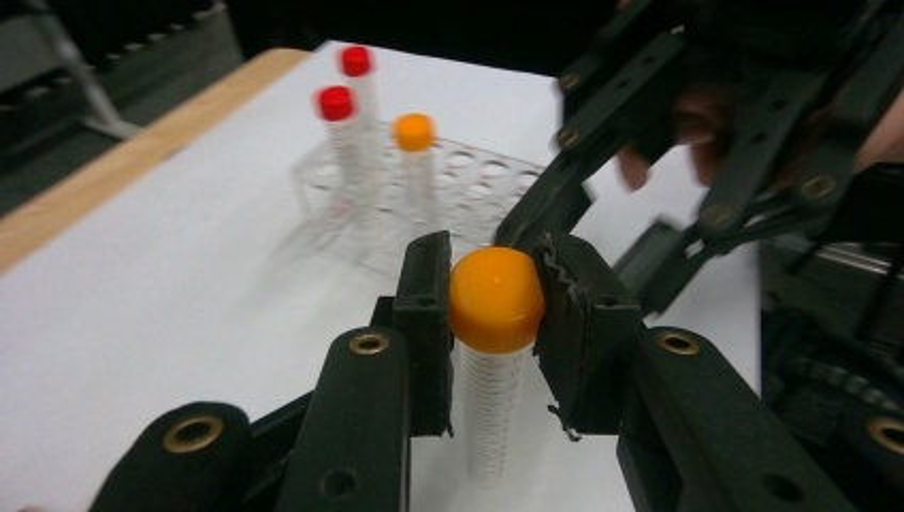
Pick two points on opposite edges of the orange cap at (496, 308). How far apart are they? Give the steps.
Physical span ~ 2.0 cm
Edge pixels: (496, 248), (496, 353)
Apparent span = 353 - 248 = 105 px
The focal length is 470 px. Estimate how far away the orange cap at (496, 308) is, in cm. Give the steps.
Distance from the camera = focal length * physical span / apparent span = 470 * 2.0 / 105 = 9.0 cm
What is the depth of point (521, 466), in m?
0.237
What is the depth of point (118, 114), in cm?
166.8
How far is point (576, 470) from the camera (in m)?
0.235
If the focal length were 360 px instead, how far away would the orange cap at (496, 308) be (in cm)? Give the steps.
Distance from the camera = focal length * physical span / apparent span = 360 * 2.0 / 105 = 6.9 cm
